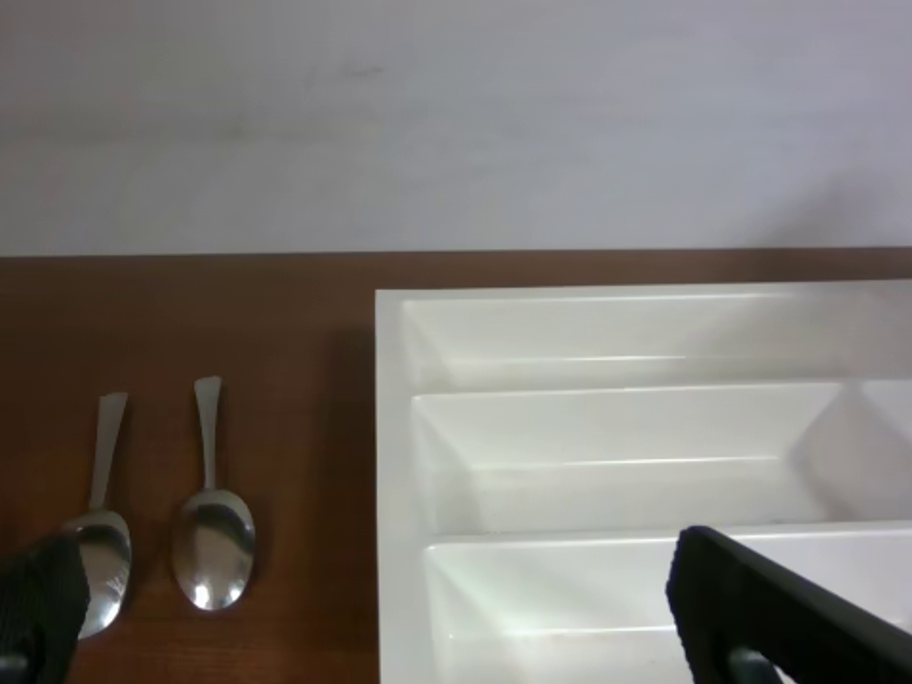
> if the hand moves 10 centimetres straight ahead, does it still fall short of the spoon near (214, 524)
Reply YES or NO.
YES.
> Sideways distance, fingertips to the spoon near (214, 524) (centimetres)? Use signs: + is right.
-8.3
